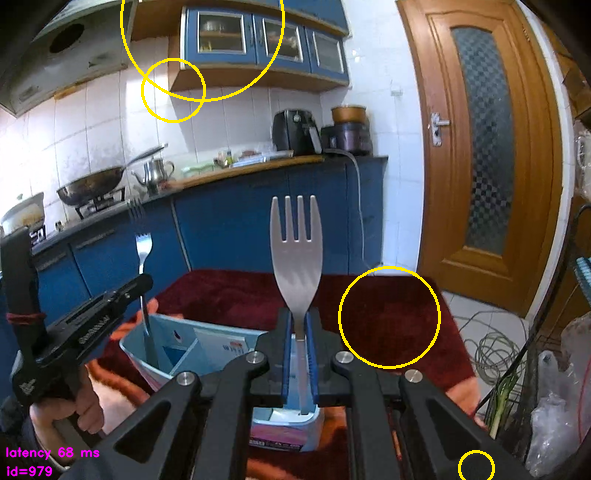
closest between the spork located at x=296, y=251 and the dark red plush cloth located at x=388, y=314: The spork
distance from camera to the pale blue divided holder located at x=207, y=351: 0.199 m
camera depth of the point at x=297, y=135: 1.042 m
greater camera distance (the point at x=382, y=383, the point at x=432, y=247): The point at x=432, y=247
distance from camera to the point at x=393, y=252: 1.494 m
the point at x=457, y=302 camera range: 1.075 m
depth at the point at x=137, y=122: 0.773 m
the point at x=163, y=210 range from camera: 0.604 m
